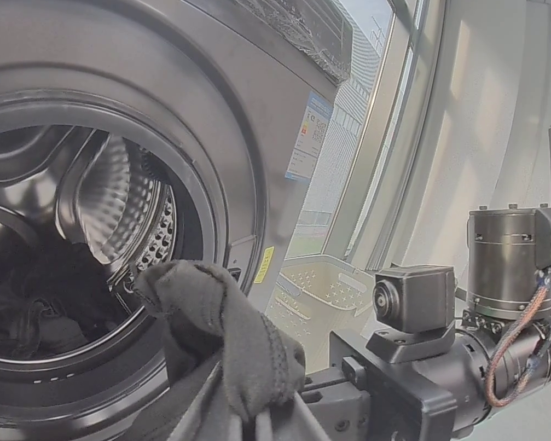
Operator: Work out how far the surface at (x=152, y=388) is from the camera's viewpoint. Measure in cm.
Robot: Approximately 30.9 centimetres.
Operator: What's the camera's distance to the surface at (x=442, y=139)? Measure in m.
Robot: Approximately 2.144 metres.
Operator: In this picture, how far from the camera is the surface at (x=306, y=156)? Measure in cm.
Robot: Approximately 36.1 centimetres.
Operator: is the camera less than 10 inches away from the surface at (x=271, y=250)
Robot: No.
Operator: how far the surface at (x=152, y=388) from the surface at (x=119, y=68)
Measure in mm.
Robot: Approximately 355 millimetres.
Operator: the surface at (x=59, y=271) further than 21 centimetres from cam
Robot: Yes.
